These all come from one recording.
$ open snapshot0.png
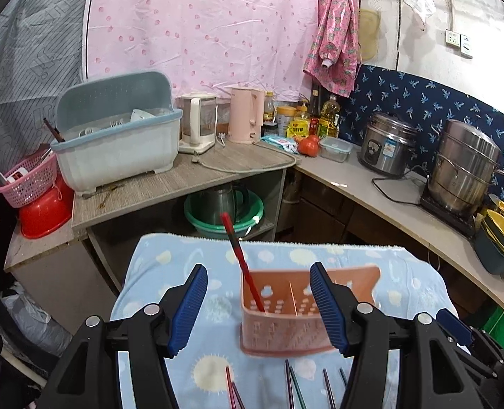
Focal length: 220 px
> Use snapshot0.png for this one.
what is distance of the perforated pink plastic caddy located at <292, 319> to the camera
Around 8.0 inches
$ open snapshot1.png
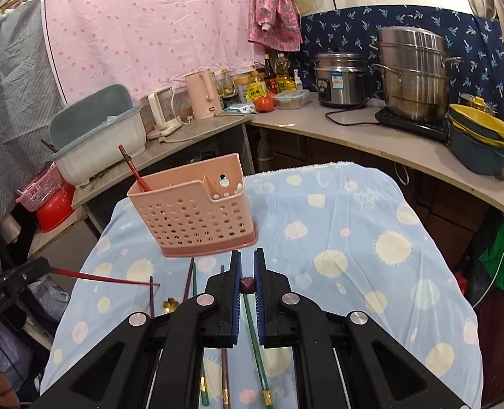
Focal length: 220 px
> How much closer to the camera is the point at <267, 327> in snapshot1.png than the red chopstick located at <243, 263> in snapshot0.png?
7.0 inches
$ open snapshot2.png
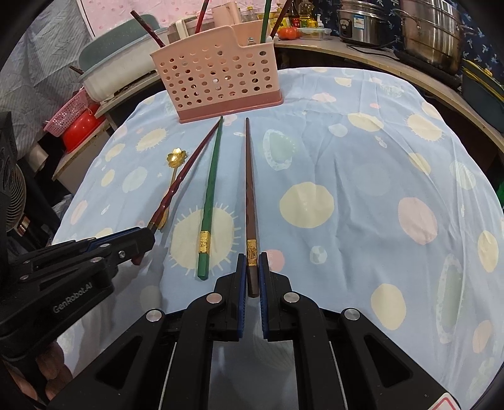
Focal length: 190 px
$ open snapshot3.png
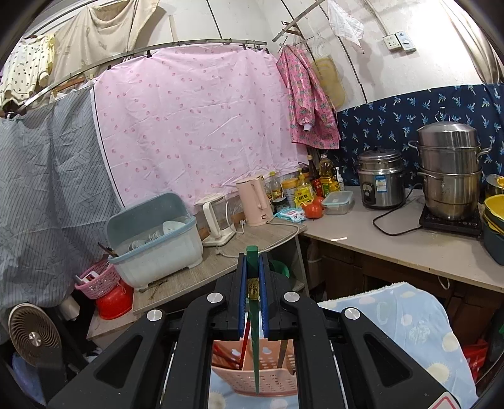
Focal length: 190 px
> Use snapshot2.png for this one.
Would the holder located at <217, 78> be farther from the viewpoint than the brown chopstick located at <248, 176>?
Yes
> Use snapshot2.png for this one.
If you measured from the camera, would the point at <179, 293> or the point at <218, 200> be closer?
The point at <179, 293>
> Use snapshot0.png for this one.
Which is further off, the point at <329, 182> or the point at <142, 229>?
The point at <142, 229>
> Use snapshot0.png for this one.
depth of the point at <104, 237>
Around 21.3 inches
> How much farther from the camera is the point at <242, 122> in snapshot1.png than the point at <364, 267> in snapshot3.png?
6.4 inches
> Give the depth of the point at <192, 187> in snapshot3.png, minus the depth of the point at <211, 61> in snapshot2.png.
29.7 inches
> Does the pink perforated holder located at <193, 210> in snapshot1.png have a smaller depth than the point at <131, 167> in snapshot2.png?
No
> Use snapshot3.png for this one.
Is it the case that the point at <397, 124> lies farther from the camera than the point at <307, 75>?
No
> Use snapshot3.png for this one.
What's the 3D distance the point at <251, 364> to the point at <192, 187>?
Around 34.0 inches
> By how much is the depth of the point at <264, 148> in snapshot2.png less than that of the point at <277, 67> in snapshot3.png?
35.7 inches
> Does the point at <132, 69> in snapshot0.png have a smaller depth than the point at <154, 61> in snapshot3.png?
Yes
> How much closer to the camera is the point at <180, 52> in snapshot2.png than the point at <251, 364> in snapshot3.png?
2.8 inches
